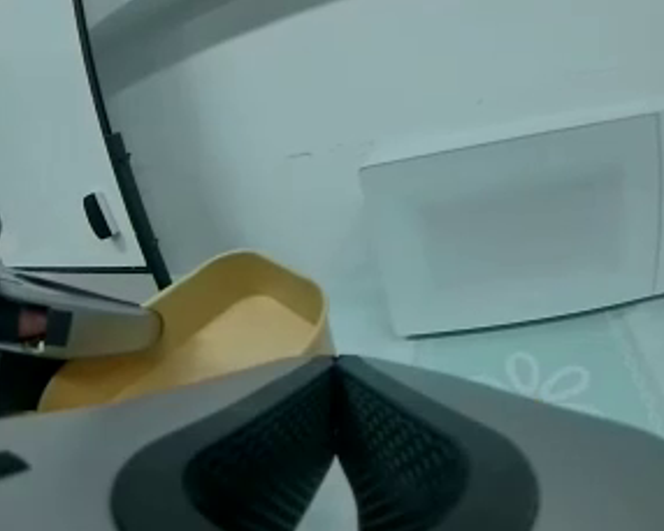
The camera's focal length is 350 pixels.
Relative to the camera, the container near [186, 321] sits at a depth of 237 millimeters.
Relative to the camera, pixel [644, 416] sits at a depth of 263 millimeters.
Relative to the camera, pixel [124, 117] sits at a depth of 991 millimeters.
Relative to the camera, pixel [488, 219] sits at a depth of 372 millimeters.
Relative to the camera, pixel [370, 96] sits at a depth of 715 millimeters.
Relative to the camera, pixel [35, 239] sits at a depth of 974 millimeters.
